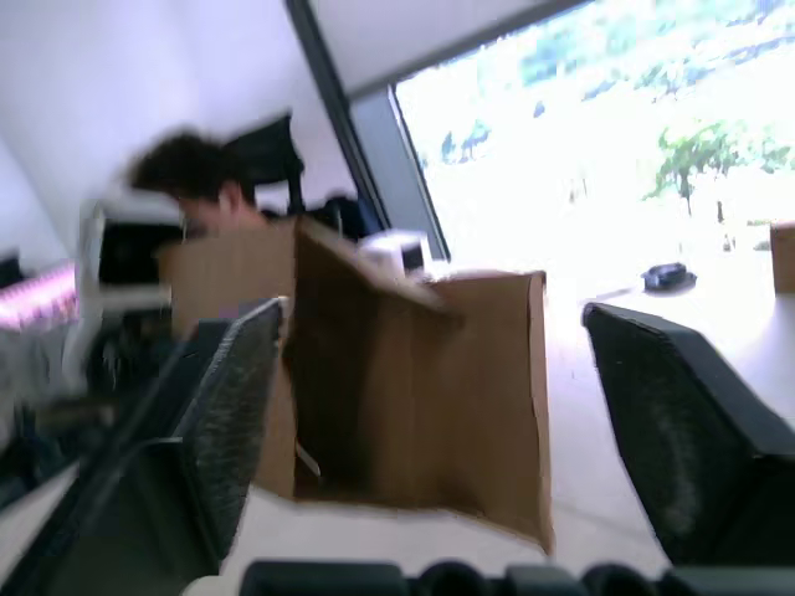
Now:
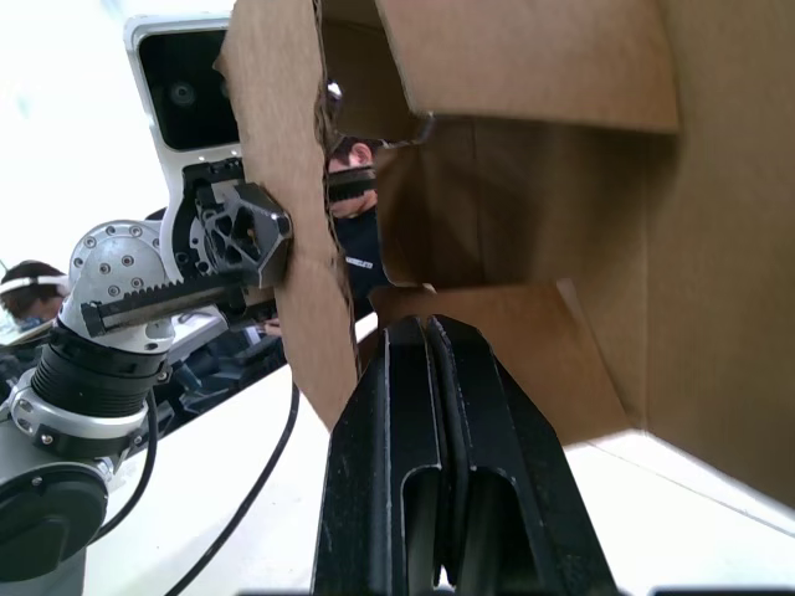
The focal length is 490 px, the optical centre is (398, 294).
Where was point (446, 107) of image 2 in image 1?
moved
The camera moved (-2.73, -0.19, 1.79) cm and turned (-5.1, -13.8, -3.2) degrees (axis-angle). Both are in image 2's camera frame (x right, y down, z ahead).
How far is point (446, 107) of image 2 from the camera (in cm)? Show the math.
Match in image 1: it moved, so can't triangulate
Depth by eye ≈ 7.0 cm
